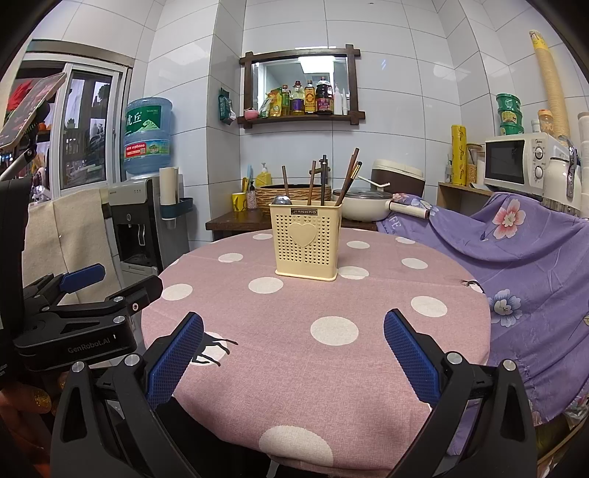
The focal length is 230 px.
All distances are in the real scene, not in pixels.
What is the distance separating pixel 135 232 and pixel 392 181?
131.0 cm

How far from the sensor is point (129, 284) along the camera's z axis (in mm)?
984

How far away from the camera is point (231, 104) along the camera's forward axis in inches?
41.11

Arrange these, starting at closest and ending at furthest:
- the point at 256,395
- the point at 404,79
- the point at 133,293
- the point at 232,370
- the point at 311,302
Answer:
the point at 133,293 → the point at 256,395 → the point at 232,370 → the point at 311,302 → the point at 404,79

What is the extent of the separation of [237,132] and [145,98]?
0.665 metres

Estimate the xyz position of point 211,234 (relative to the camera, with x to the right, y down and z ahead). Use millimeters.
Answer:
(-431, -71, 1125)

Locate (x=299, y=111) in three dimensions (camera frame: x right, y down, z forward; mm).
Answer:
(31, -783, 1136)

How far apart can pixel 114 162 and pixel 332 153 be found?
4.211ft

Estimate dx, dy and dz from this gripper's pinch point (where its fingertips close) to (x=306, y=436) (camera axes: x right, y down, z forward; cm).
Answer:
(1.0, 13.9, 2.6)

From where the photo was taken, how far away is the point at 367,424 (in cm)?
16.1

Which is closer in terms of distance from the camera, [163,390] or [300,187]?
[163,390]

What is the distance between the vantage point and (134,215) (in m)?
0.844

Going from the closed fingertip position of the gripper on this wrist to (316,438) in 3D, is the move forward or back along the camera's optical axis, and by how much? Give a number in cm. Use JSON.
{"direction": "forward", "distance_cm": 2.3}

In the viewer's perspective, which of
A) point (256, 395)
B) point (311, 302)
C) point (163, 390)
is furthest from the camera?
point (311, 302)

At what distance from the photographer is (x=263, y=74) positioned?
1167 mm

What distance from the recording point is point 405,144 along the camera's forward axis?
1166 millimetres

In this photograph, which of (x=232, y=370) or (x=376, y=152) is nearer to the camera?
(x=232, y=370)

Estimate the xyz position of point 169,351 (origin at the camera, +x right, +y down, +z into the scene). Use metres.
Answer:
(-0.050, 0.041, 0.073)

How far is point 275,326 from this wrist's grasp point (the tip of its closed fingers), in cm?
21.6

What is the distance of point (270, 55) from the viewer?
41.52 inches

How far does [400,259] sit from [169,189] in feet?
3.032

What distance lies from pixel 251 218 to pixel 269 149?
52.9cm

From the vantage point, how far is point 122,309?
100mm

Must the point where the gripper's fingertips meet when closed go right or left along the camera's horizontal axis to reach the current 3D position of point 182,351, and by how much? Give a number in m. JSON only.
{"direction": "left", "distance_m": 0.050}

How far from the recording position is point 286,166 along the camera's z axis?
134.1 centimetres

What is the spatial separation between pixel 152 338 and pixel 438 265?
64.3cm

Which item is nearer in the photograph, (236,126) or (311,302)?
(311,302)
